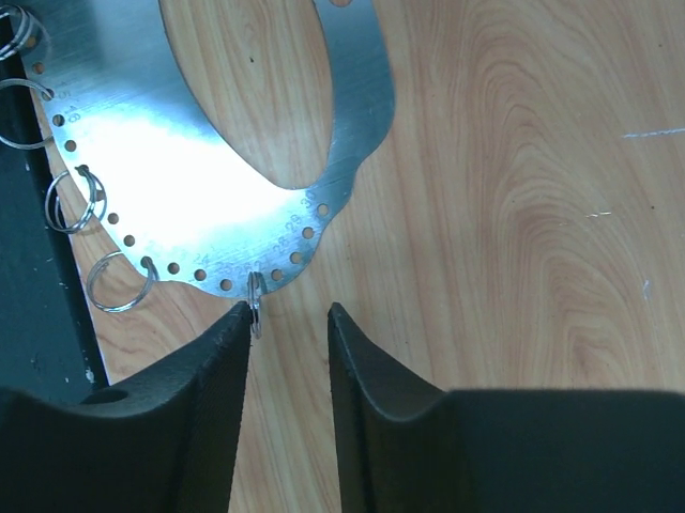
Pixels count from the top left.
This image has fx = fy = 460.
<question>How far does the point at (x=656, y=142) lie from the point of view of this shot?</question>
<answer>That's 17.0 cm.</answer>
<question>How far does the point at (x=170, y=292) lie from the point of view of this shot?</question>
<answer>That's 16.2 cm.</answer>
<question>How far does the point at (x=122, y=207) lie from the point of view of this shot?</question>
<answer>That's 15.8 cm.</answer>
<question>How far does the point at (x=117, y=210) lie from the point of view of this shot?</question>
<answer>That's 15.8 cm.</answer>
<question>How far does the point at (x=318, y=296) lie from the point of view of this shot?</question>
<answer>That's 16.5 cm.</answer>
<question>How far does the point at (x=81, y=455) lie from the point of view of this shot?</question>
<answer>That's 4.2 cm.</answer>
